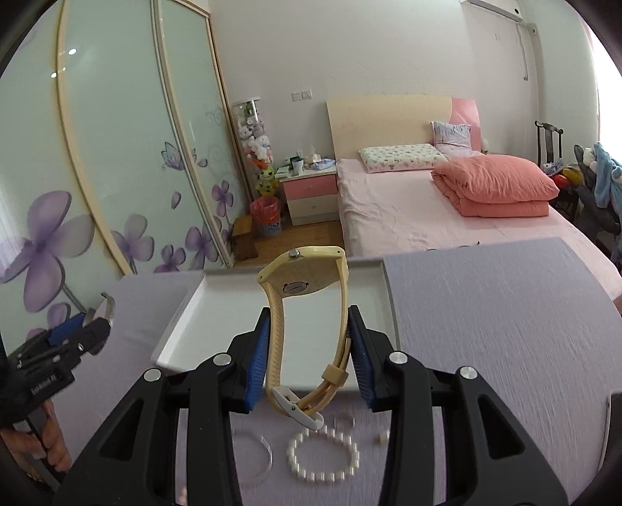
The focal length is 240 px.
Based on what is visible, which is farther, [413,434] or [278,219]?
[278,219]

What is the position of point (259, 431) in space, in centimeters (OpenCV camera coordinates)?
(-5.5, 19.4, 20.4)

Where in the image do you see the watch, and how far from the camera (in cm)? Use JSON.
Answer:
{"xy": [307, 311], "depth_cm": 34.2}

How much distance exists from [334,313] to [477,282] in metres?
0.238

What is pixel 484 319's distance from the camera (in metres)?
0.260

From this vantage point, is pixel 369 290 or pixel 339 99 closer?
pixel 369 290

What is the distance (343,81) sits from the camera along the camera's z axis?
169.1 centimetres

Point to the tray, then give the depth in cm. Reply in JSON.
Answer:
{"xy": [187, 311], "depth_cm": 35.9}

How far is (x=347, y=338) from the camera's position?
10.3 centimetres

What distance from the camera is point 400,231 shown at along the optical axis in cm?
101.4

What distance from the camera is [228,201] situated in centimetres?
185.1

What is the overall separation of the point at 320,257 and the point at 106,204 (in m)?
1.051

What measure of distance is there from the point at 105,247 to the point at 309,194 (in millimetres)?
1565

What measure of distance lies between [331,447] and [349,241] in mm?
1008

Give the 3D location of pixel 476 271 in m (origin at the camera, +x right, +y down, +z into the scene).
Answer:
(0.285, 0.031, 0.338)

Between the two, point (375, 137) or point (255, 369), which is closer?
point (255, 369)

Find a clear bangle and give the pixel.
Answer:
(257,455)

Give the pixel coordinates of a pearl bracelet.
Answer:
(323, 454)

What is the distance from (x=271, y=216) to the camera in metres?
1.942

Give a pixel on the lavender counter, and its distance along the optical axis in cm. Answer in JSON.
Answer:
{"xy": [486, 331], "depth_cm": 24.5}

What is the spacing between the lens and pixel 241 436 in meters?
0.199

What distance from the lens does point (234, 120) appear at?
73.49 inches
